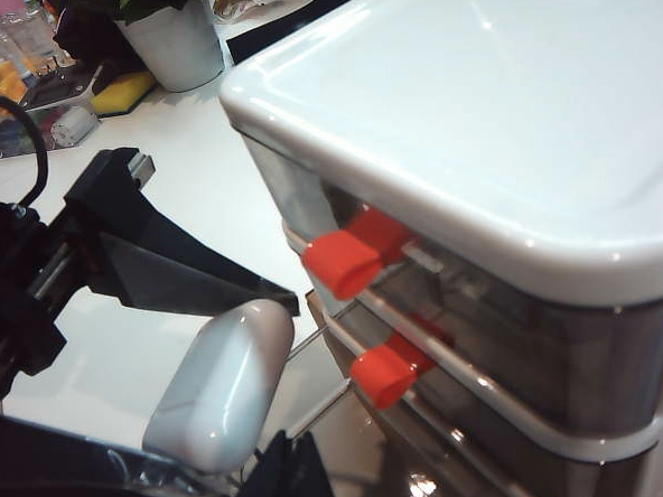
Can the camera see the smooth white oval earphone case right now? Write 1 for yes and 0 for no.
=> 1
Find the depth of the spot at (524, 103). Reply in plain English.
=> Roughly 10.3 centimetres from the viewpoint.
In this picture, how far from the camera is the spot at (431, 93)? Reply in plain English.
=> Estimated at 11.6 centimetres.
